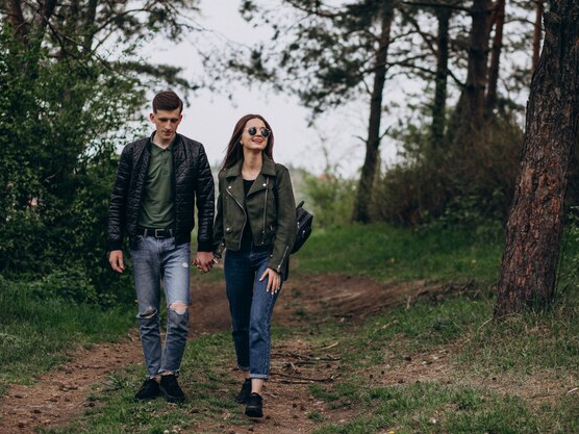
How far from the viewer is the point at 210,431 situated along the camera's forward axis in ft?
19.4

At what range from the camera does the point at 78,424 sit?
6.11 m

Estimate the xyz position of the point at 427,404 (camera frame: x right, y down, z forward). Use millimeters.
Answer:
(1032, 1402, 6165)

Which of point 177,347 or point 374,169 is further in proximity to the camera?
point 374,169

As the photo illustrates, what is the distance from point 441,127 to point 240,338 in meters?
13.6

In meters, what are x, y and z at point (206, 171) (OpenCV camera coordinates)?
(-0.66, -0.37, 6.58)

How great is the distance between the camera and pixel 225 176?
644 centimetres

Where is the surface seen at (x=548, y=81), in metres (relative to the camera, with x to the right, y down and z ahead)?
(2.63, -1.37, 8.37)

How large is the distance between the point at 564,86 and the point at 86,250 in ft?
21.1

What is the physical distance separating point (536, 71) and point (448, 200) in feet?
30.8

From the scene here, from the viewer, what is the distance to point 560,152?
831 centimetres

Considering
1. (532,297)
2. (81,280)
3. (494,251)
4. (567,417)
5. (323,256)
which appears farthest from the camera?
(323,256)

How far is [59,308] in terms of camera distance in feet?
31.8

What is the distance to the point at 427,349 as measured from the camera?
8.60 metres

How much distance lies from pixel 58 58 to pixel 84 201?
2393 mm

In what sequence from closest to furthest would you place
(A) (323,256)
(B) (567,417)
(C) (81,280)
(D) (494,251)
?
(B) (567,417) → (C) (81,280) → (D) (494,251) → (A) (323,256)

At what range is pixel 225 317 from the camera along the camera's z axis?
12.2 m

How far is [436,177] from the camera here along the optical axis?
17923mm

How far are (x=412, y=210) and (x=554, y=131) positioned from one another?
35.7ft

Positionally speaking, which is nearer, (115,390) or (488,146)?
(115,390)

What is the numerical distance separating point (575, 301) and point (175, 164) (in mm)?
4424

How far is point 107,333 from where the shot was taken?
9.86 metres

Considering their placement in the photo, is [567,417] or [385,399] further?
[385,399]
